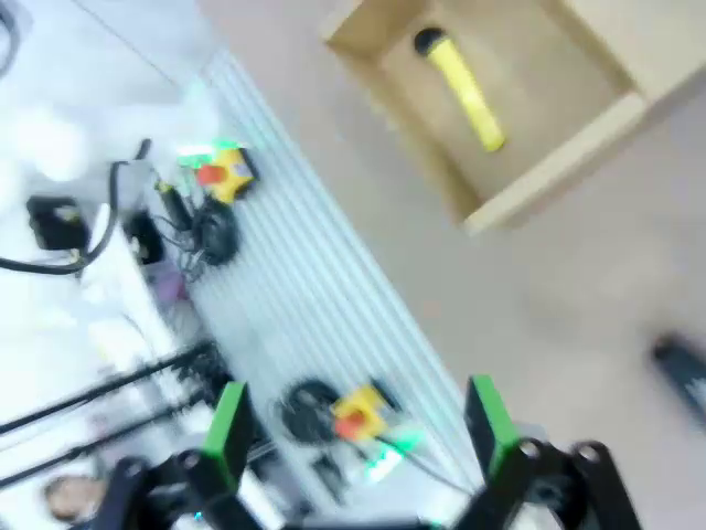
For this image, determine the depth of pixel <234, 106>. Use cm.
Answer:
73.3 cm
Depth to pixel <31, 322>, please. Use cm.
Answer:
116.0 cm
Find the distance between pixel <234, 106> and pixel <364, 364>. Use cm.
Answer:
56.0 cm
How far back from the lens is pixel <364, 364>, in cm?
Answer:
68.6 cm
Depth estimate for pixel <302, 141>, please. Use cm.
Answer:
49.2 cm
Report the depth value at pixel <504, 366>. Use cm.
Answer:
40.0 cm
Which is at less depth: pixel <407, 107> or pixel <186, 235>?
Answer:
pixel <407, 107>
